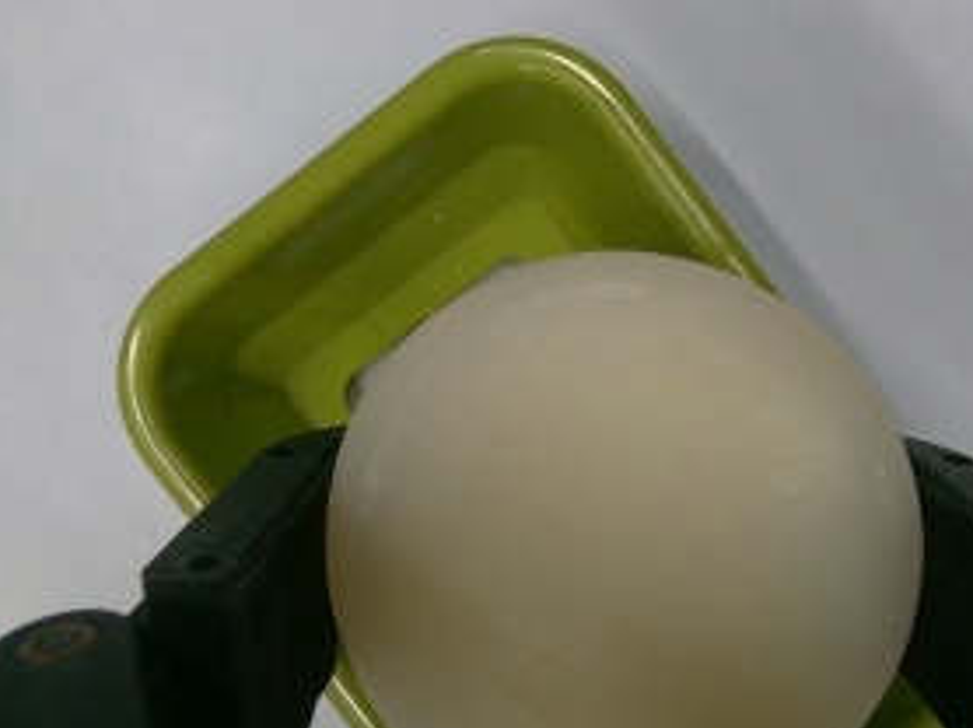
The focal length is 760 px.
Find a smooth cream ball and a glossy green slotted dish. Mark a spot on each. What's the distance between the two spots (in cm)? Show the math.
Smooth cream ball: pixel (628, 544), depth ≈ 7.3 cm
Glossy green slotted dish: pixel (509, 166), depth ≈ 13.0 cm
Offset across the image ≈ 5.7 cm
Depth offset = 13.0 − 7.3 = 5.7 cm
Total distance = √(offset across the image² + depth offset²) = √(5.7² + 5.7²) = 8.1 cm
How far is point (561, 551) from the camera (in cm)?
7.3
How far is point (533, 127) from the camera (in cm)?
12.3
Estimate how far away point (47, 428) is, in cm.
15.1
